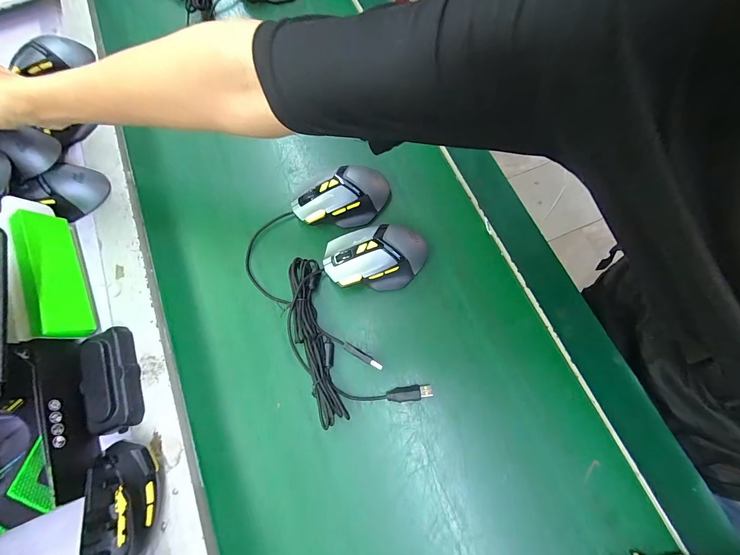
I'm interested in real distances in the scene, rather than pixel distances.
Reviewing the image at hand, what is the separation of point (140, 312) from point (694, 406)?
61.7 cm

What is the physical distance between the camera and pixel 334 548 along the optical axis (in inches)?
11.55

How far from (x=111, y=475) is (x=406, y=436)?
0.952 ft

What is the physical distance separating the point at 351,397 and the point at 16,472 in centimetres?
29.7

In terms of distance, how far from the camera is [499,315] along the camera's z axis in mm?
365

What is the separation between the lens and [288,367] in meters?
0.344

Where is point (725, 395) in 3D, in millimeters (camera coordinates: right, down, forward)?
(352, 118, 310)

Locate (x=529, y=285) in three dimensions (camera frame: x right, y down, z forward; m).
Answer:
(0.186, 0.009, 0.364)

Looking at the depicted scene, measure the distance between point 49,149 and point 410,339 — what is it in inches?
19.65

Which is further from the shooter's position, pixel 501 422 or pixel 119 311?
pixel 119 311

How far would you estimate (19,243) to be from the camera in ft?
1.127

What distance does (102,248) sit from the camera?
39.2 centimetres

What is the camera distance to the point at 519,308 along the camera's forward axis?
0.362m

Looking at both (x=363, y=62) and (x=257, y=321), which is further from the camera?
(x=257, y=321)

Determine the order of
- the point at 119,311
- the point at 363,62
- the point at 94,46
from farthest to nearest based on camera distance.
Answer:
the point at 94,46
the point at 119,311
the point at 363,62

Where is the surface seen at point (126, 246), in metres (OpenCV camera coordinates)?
(-0.303, -0.038, 0.390)

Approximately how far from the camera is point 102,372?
1.082ft

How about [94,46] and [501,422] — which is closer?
[501,422]

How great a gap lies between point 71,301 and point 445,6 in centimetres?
45.2

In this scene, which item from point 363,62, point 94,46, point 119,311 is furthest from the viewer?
point 94,46

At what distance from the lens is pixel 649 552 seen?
0.930 ft

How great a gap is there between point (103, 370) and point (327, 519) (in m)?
0.277

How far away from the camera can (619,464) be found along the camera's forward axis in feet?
1.007
